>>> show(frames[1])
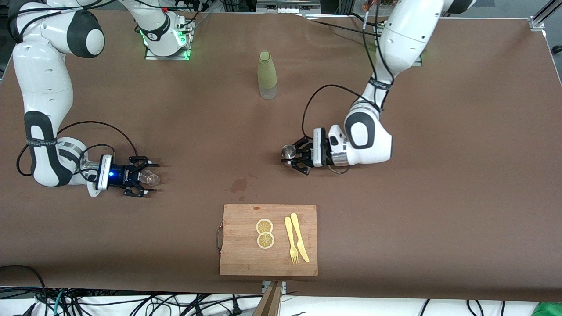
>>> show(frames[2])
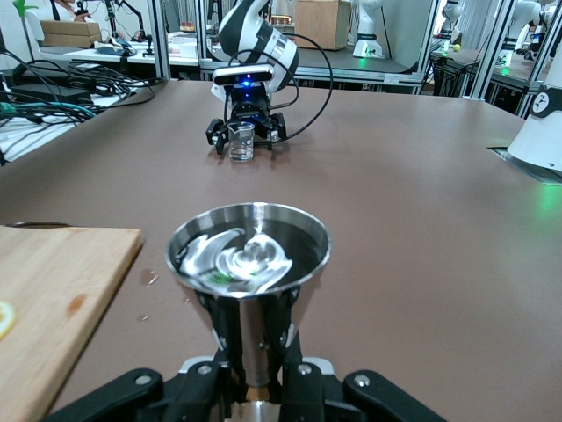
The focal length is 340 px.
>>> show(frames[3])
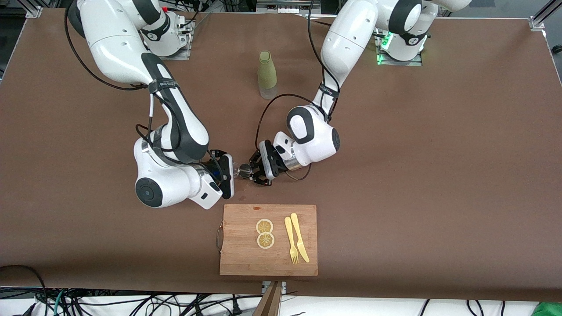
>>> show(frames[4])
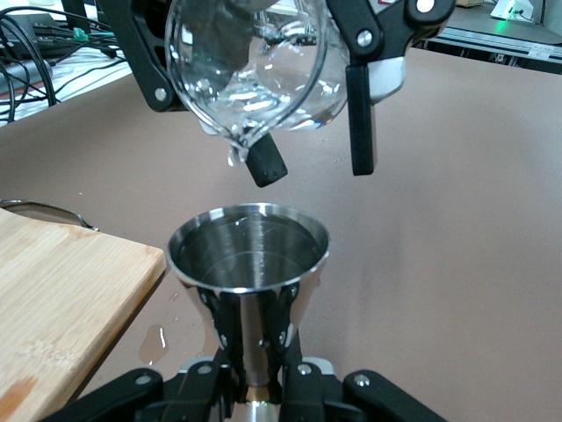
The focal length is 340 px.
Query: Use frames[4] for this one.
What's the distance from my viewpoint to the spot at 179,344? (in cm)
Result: Looks like 21.6 cm.
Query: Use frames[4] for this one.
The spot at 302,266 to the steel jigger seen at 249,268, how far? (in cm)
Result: 2.0 cm
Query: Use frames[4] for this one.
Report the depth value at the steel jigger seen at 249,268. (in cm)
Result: Approximately 12.2 cm.
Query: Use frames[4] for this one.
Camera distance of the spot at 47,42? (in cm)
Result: Roughly 55.9 cm.
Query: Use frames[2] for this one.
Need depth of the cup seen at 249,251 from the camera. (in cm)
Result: It's 11.8 cm away.
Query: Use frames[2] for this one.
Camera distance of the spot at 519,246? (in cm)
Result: I'd estimate 43.5 cm.
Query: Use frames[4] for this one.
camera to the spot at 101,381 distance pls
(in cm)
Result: 19.3 cm or so.
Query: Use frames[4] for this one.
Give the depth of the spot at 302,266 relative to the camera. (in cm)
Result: About 11.5 cm from the camera.
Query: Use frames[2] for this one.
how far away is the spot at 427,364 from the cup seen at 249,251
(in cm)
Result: Estimated: 23.1 cm.
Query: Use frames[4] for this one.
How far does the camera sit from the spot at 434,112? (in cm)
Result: About 60.4 cm.
